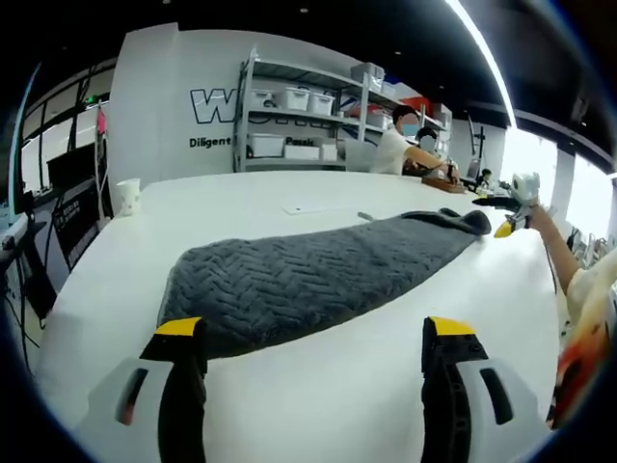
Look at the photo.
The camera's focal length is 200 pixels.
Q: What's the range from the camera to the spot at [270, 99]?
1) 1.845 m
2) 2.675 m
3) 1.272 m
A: 1
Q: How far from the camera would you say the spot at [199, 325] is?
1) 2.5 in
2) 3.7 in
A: 2
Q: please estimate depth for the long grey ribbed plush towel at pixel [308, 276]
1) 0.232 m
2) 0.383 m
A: 1
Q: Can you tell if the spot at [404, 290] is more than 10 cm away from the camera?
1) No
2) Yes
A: 2
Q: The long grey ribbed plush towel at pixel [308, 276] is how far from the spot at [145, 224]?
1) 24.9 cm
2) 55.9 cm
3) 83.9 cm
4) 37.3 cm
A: 4
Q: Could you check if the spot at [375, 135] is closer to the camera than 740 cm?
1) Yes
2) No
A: 1
